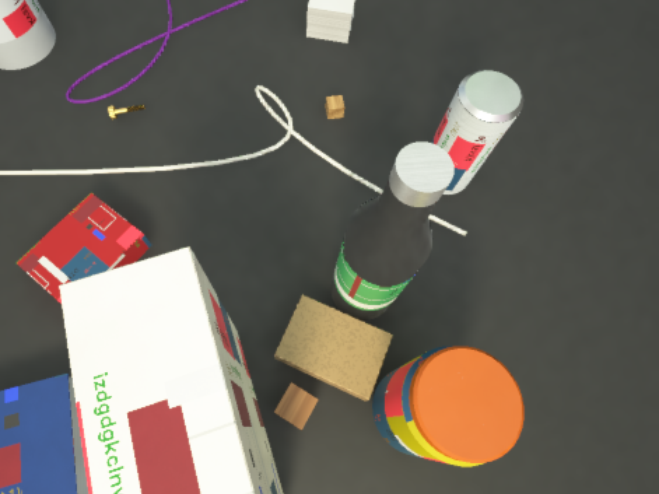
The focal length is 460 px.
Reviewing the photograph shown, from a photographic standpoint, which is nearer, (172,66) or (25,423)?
(25,423)

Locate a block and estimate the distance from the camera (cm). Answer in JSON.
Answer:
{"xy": [330, 10], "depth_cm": 52.6}

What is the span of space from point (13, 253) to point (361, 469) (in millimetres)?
387

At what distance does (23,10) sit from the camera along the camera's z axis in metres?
0.474

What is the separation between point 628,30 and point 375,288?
52.6 cm

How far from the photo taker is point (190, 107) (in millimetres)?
517

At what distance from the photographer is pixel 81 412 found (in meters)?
0.195

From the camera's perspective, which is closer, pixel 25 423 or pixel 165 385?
pixel 165 385

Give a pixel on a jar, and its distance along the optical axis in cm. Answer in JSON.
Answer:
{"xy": [451, 406], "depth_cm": 28.6}

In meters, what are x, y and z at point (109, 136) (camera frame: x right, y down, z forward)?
(-0.245, -0.123, 0.496)

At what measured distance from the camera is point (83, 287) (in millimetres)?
213

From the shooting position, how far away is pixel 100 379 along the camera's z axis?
7.87 inches

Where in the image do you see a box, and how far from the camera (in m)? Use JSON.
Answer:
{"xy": [169, 420], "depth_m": 0.197}

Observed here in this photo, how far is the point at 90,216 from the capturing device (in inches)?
16.81

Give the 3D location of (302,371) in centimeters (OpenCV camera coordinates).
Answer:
(-2.5, 11.1, 42.2)

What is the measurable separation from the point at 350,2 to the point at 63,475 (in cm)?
54.4

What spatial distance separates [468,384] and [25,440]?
33.4 centimetres

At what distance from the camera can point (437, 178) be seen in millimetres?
239

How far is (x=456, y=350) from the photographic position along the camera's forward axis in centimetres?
29.8
